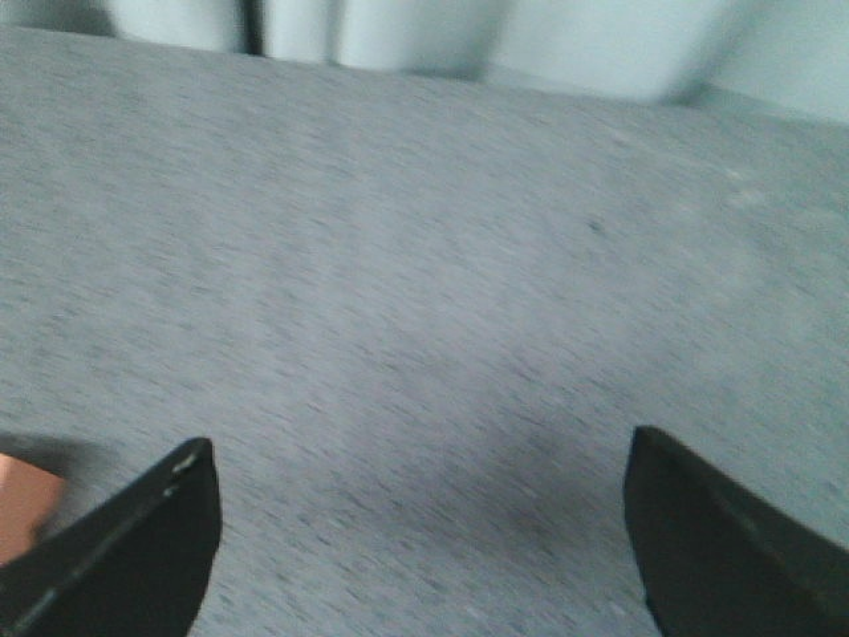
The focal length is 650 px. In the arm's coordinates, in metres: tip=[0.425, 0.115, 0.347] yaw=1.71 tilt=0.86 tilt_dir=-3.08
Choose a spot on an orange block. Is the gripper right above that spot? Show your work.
Orange block: pixel (31, 491)
Where the gripper would land: (394, 594)
Gap right in the picture: about -0.163 m
Gap up in the picture: about 0.041 m
Picture right, in the arm's axes = (cos(yaw), sin(yaw)) = (cos(1.71), sin(1.71)) = (-0.139, 0.990)
Picture up, in the arm's axes = (-sin(yaw), cos(yaw)) = (-0.990, -0.139)
Move = gap right * picture right + gap up * picture up = -0.163 * (-0.139, 0.990) + 0.041 * (-0.990, -0.139) = (-0.018, -0.167) m
Target = tip + move = (0.425, 0.115) + (-0.018, -0.167) = (0.407, -0.052) m
Length of the move = sqrt((-0.018)^2 + (-0.167)^2) = 0.168 m
Lined up (within 0.02 m)? 0.168 >= 0.02, so no
